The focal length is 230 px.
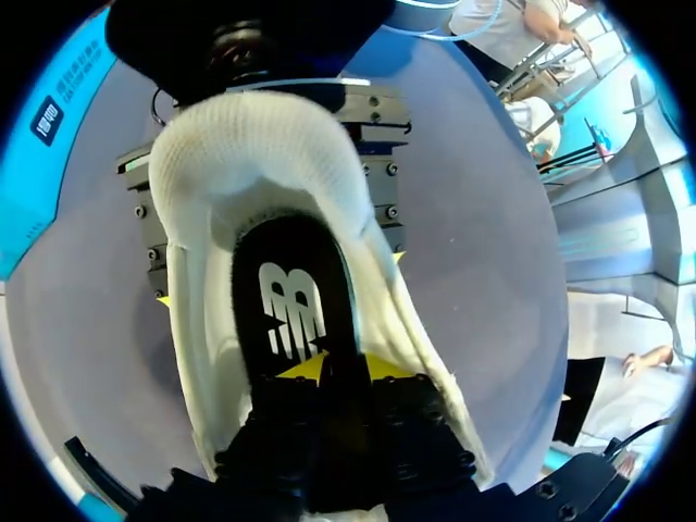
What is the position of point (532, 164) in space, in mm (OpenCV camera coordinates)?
(289, -158, 243)

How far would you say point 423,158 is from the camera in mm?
181

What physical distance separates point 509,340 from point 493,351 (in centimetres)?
3.0

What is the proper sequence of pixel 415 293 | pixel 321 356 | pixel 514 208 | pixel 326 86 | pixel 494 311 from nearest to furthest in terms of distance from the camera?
pixel 326 86 < pixel 321 356 < pixel 415 293 < pixel 494 311 < pixel 514 208

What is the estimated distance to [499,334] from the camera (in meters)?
0.186

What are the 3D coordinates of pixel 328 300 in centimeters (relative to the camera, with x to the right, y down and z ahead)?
(-0.7, 1.5, 9.8)

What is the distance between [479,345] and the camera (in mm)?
177

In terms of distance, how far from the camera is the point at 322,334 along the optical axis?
0.101m

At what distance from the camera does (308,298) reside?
0.099m

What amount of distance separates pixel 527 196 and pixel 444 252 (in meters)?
0.188

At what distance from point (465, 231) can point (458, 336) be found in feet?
0.303

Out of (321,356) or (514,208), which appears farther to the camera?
(514,208)

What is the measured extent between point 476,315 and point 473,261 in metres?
0.049

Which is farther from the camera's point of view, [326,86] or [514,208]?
[514,208]

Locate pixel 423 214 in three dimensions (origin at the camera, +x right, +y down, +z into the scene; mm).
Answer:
(62, -41, 174)

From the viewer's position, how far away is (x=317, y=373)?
0.279ft

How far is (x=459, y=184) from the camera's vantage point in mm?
189

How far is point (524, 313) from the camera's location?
0.656 ft

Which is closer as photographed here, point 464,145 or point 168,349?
point 168,349

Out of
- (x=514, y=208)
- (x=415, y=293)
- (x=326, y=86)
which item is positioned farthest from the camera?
(x=514, y=208)

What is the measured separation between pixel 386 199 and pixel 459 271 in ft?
0.376

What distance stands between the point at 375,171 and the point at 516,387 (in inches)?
11.15

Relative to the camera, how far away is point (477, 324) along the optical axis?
0.178 meters
